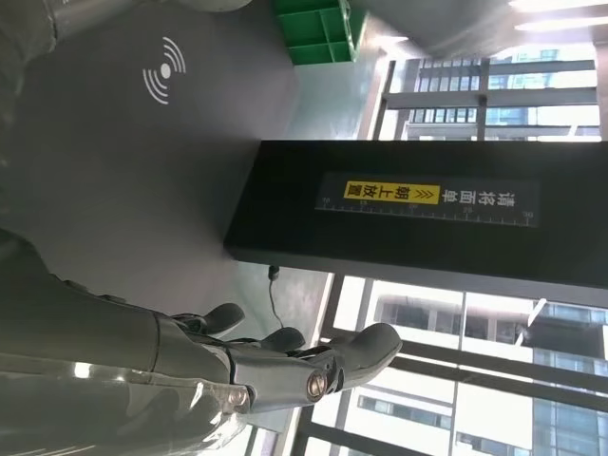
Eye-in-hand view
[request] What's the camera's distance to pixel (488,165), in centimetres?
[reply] ~25.7 centimetres
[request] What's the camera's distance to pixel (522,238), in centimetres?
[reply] ~23.0 centimetres
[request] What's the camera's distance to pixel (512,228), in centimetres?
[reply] ~23.4 centimetres
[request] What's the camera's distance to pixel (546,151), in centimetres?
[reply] ~25.0 centimetres
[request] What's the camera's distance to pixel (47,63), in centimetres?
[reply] ~15.7 centimetres
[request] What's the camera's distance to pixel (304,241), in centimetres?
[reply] ~27.4 centimetres
